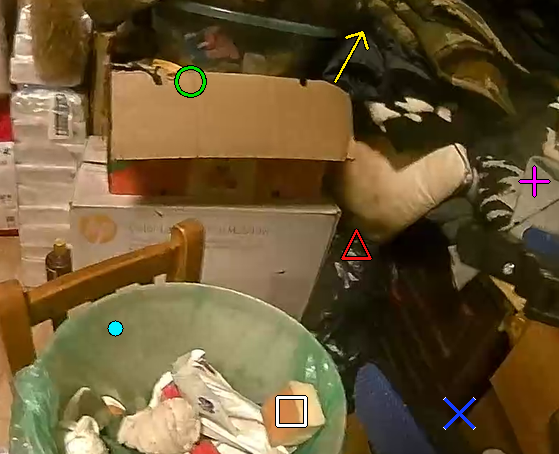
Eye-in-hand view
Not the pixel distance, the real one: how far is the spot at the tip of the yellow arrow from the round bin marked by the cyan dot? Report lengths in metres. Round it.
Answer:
Around 0.61 metres.
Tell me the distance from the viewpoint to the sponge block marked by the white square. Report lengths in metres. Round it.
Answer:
I'd estimate 0.33 metres.
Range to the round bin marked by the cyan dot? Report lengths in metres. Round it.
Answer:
About 0.37 metres from the camera.
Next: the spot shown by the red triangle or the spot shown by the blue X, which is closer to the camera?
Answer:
Should be the spot shown by the blue X.
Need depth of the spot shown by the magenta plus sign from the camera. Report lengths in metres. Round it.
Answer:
Close to 0.58 metres.
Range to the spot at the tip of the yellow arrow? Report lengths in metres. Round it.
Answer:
Looks like 0.70 metres.
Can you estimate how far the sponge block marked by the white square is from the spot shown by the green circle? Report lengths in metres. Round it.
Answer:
roughly 0.48 metres
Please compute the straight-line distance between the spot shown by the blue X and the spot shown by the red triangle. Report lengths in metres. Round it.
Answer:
I get 0.37 metres.
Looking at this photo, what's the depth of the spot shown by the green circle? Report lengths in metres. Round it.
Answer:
Estimated at 0.62 metres.
